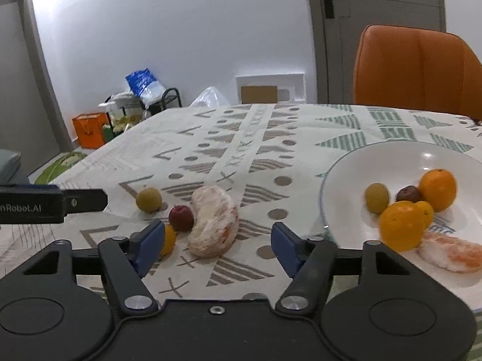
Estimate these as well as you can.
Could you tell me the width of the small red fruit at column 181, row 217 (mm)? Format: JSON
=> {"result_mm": 24}
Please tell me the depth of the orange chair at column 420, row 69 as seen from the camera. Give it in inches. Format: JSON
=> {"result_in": 21.6}
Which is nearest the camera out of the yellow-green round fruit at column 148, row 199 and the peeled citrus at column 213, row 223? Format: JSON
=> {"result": "peeled citrus"}
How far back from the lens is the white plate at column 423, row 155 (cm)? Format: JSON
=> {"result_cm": 21.9}
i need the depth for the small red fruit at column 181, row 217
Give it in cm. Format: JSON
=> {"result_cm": 24.0}
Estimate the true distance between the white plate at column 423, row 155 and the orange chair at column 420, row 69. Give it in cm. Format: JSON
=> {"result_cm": 54.1}
